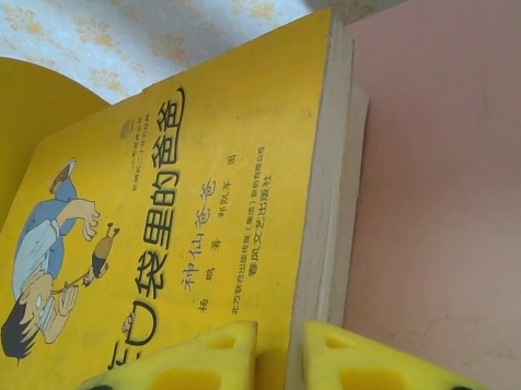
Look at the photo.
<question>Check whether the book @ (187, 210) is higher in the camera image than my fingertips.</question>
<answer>Yes.</answer>
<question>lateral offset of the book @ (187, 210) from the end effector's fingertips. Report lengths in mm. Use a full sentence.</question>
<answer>The left/right gap between the gripper fingers and the book @ (187, 210) measures 30 mm to the left.</answer>
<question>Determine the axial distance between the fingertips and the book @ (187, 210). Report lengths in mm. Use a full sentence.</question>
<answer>Along the tool axis, the book @ (187, 210) sits beyond the tool tip by 47 mm.</answer>
